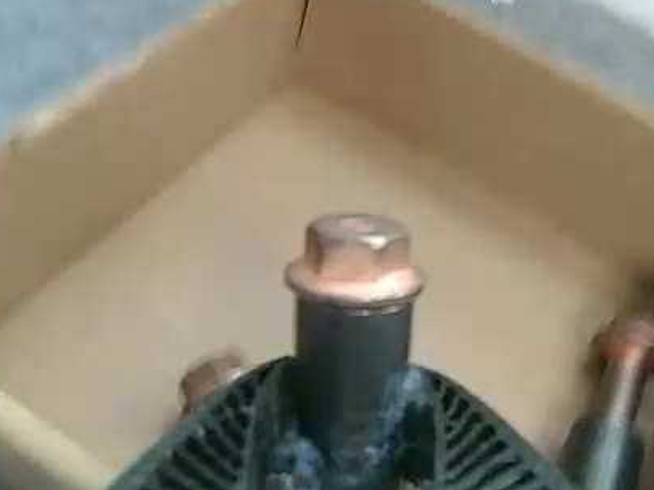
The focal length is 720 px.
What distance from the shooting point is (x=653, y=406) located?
190 millimetres

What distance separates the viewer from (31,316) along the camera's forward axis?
6.95 inches

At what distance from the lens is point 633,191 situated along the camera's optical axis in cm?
19.7

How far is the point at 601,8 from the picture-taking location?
12.32 inches

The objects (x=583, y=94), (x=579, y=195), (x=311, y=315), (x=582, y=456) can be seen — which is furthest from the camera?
(x=579, y=195)

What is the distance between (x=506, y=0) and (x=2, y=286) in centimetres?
23.0

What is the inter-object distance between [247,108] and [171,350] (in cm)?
8.3

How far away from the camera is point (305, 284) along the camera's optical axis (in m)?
0.108

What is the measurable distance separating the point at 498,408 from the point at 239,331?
0.225 feet

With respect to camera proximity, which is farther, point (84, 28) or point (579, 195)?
point (84, 28)

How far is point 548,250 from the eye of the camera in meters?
0.216

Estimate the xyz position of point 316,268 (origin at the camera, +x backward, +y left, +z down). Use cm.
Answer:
(-10.9, 0.2, 0.3)

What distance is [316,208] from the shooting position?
0.212 m

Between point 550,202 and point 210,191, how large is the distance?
0.101m

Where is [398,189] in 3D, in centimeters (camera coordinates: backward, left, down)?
(-22.1, -2.2, -1.7)

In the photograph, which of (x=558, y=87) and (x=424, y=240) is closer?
(x=558, y=87)

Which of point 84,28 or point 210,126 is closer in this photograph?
point 210,126

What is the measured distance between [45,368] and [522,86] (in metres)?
0.139

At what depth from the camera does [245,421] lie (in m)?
0.108

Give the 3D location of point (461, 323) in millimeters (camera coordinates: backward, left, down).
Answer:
(-196, -37, 21)

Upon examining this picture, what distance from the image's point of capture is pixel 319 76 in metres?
0.235

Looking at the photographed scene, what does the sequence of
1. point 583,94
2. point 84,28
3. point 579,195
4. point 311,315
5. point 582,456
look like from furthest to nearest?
point 84,28, point 579,195, point 583,94, point 582,456, point 311,315

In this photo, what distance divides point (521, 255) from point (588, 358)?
0.120ft
